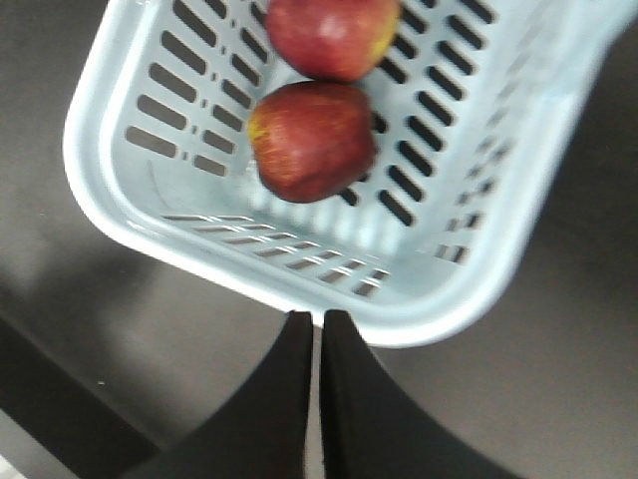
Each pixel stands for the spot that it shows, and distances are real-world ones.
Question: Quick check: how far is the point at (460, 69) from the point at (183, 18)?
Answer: 186 millimeters.

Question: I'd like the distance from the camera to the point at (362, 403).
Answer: 77 millimeters.

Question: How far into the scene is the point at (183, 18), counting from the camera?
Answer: 269 millimeters.

